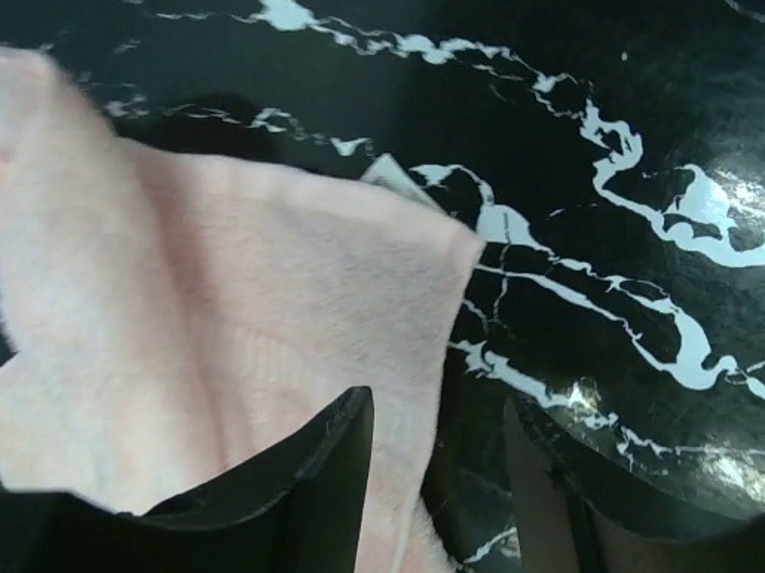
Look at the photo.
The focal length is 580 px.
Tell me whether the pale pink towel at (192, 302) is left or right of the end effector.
Left.
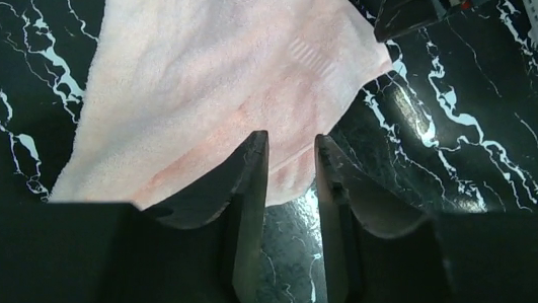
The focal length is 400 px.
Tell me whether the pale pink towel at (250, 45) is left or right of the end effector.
Left.
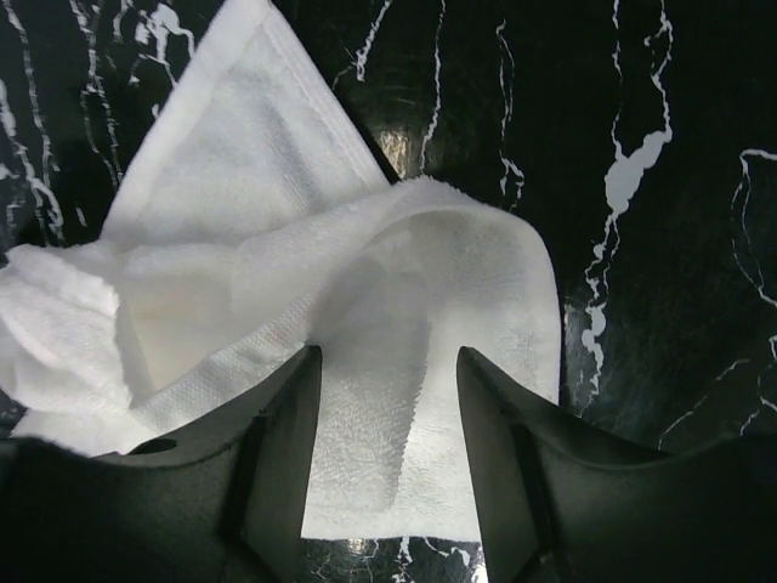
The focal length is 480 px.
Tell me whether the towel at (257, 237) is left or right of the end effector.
Left.
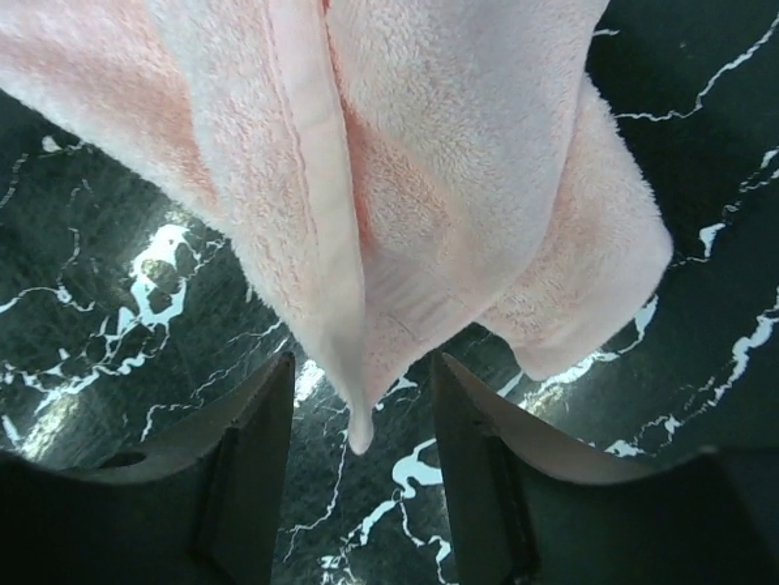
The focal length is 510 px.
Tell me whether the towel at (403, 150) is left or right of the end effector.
Right.
